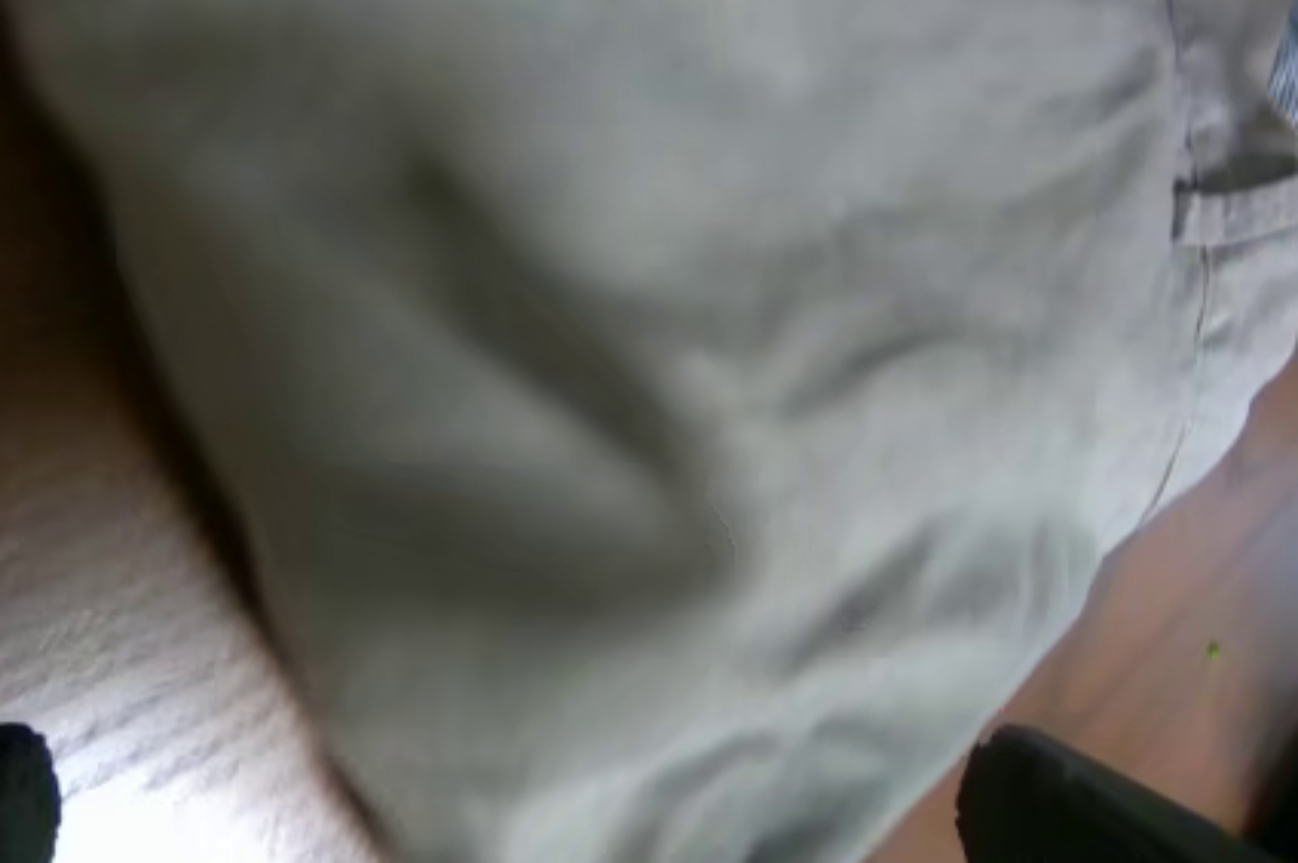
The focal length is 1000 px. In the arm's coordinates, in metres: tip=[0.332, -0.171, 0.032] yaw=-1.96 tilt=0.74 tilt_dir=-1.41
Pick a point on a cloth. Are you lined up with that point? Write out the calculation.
Cloth: at (714, 212)
Going straight down, the gripper lands at: (414, 726)
Error right in the image: about 0.039 m
Error up in the image: about 0.058 m
Image right, in the arm's axes = (cos(yaw), sin(yaw)) = (cos(-1.96), sin(-1.96)) = (-0.379, -0.925)
Image up, in the arm's axes = (-sin(yaw), cos(yaw)) = (0.925, -0.379)
Move = error right * image right + error up * image up = 0.039 * (-0.379, -0.925) + 0.058 * (0.925, -0.379) = (0.039, -0.058) m
Goal = tip + move = (0.332, -0.171) + (0.039, -0.058) = (0.371, -0.229) m
Length of the move = sqrt(0.039^2 + (-0.058)^2) = 0.070 m
Lined up (within 0.02 m)? 0.070 >= 0.02, so no
